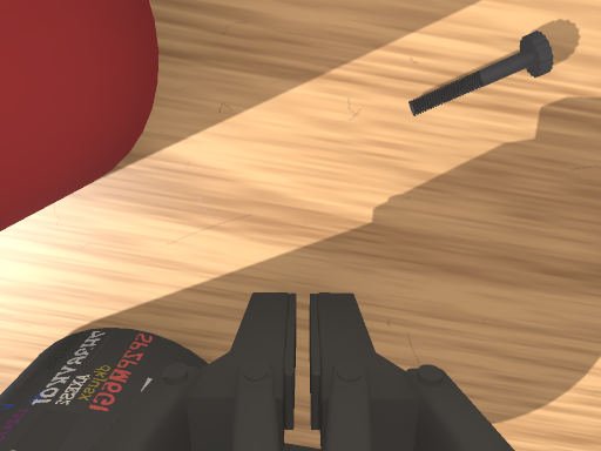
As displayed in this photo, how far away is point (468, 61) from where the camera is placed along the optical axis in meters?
0.102

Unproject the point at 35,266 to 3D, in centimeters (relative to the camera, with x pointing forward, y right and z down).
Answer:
(12.9, -7.9, 1.2)

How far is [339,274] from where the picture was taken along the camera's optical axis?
12.5 cm

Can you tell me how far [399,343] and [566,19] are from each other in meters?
0.094

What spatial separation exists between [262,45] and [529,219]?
0.083 metres

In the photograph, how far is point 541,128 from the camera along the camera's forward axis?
4.21 inches

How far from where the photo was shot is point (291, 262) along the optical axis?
124 mm

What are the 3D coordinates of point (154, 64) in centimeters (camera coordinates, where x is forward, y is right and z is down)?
(10.4, -3.5, -3.9)

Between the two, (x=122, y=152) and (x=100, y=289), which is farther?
(x=100, y=289)

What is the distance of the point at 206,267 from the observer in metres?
0.126

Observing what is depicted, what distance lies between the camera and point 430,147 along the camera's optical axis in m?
0.110

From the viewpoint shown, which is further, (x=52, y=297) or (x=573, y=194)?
(x=52, y=297)

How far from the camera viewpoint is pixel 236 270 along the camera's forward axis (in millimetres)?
126

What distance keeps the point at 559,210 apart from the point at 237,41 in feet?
0.306

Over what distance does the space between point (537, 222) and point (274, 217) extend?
7.1 cm

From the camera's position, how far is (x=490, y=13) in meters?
0.098

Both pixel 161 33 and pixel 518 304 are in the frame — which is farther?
pixel 518 304
